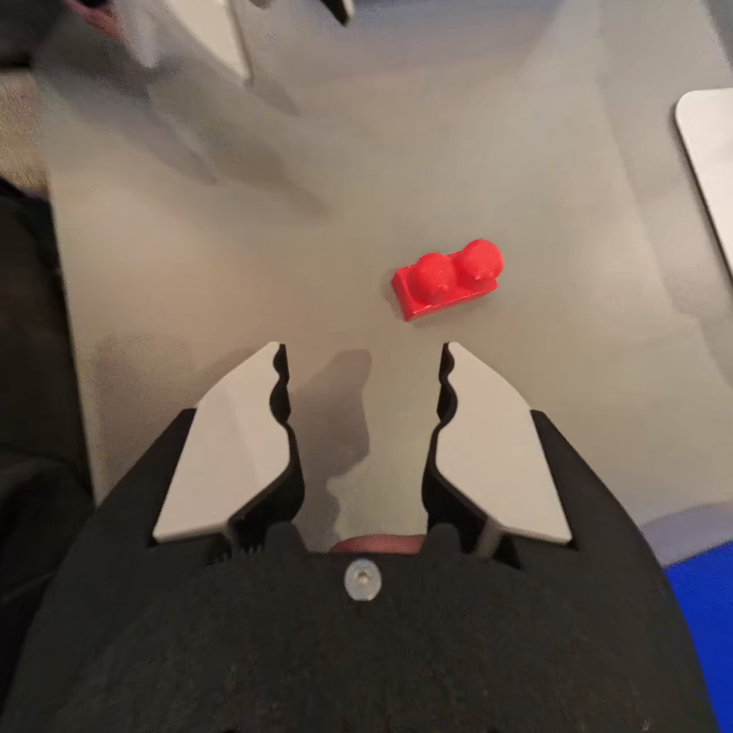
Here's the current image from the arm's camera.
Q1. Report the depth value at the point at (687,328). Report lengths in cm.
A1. 24.6

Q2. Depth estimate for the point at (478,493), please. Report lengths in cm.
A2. 6.7

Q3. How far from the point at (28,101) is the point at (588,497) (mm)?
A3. 422

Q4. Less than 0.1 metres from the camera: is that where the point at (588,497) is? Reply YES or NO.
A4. YES

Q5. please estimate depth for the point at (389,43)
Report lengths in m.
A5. 0.241

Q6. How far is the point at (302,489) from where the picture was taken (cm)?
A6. 7.7

